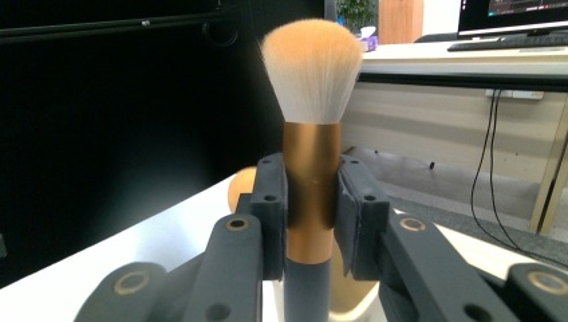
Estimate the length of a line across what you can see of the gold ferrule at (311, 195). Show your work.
Actual span ≈ 4.2 cm
Edge pixels: (311, 124), (311, 263)
Apparent span = 263 - 124 = 139 px
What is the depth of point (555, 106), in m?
1.03
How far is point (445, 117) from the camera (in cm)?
128.7
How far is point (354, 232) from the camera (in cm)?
7.3
